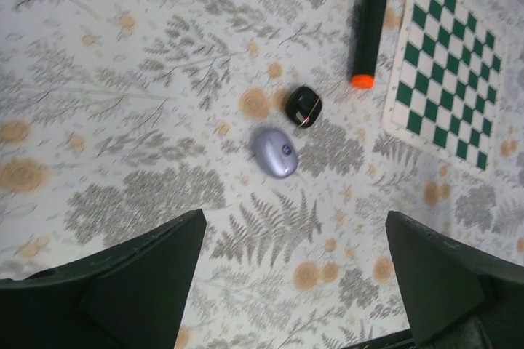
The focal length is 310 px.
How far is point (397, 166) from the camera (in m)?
0.520
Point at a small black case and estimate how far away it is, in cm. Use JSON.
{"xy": [303, 105], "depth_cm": 39.9}
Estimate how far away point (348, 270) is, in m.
0.468
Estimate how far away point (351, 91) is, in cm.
46.9
